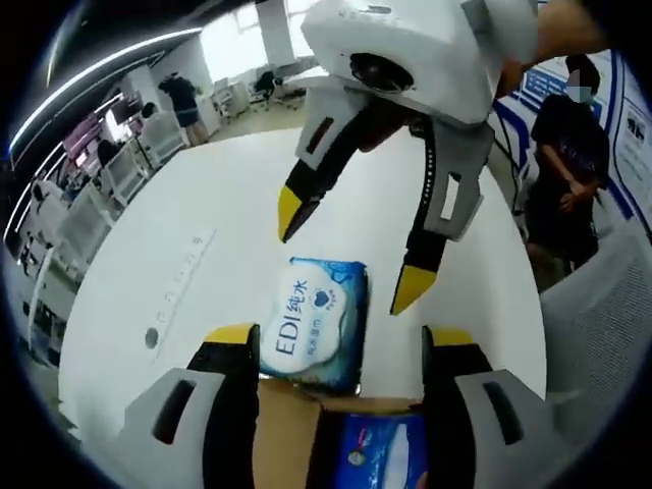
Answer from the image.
(1) Say which is nearer to the lens: the surface at <496, 228> or the surface at <245, 66>.
Solution: The surface at <496, 228> is nearer.
(2) Find the depth of the surface at <270, 251>.
Solution: It's about 32.4 cm away.
(3) Could you estimate how far the surface at <238, 128> is from the camera?
Solution: The camera is 300.3 cm from the surface at <238, 128>.
(4) Could you figure out which of the surface at <289, 302> and the surface at <198, 218> is farther away?
Solution: The surface at <198, 218> lies farther out.
(5) What is the Euclidean distance between the surface at <289, 302> and the round white table @ <173, 254>?
Solution: Looks like 32.1 cm.
(6) please estimate depth for the round white table @ <173, 254>
Solution: 34.5 cm, roughly.
